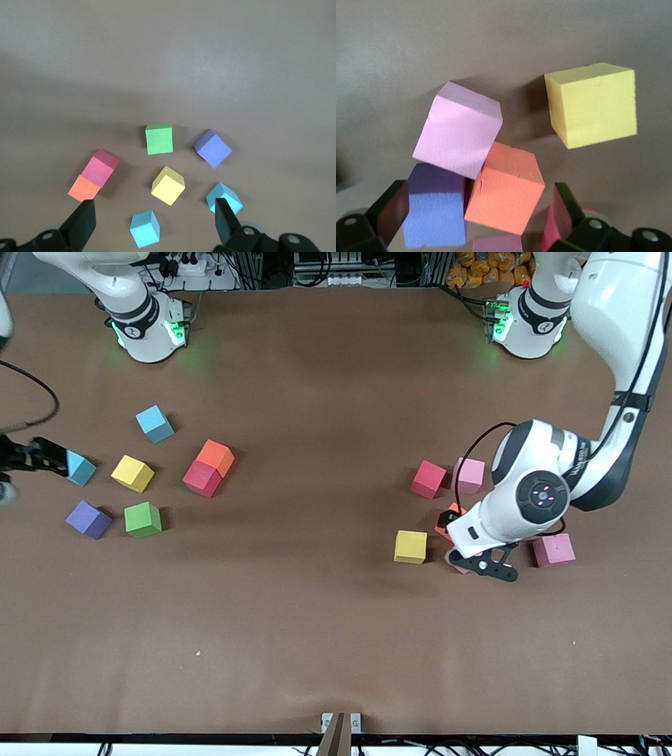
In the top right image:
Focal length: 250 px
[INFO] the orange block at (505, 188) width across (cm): 6
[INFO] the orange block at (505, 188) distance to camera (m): 0.23
